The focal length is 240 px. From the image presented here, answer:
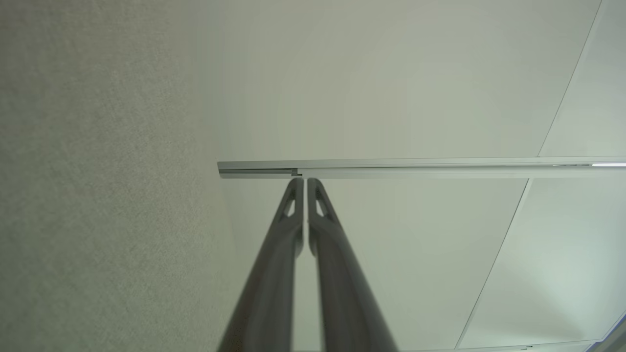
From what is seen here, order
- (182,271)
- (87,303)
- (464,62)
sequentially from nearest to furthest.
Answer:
1. (87,303)
2. (182,271)
3. (464,62)

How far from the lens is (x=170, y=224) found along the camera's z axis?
0.260m

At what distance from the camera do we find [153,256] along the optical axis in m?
0.229

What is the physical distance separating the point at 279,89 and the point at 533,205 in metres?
0.806

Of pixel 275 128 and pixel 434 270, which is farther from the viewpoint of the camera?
pixel 434 270

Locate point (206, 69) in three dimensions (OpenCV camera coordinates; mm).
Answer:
(-244, -231, 548)

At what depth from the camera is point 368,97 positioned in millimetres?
567

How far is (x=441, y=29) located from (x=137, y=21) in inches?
21.47

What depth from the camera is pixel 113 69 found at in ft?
0.615

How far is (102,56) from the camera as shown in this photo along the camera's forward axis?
0.177 m

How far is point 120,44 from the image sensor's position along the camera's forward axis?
0.641 ft

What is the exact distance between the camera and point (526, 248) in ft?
2.462

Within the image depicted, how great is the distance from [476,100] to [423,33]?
0.686 ft

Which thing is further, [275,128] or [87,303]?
[275,128]

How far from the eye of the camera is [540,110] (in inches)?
22.44

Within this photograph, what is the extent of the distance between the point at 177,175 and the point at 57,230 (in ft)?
0.447

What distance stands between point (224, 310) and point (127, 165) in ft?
1.067

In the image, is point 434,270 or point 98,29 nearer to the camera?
point 98,29

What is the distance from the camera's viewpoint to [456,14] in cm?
48.6

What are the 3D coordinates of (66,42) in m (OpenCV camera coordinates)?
(-0.162, -0.084, 0.148)

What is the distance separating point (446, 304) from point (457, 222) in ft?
1.200

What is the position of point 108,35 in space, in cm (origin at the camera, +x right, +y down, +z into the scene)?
(-16.2, -10.7, 18.3)

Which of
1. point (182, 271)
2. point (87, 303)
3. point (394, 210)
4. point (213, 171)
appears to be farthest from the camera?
point (394, 210)
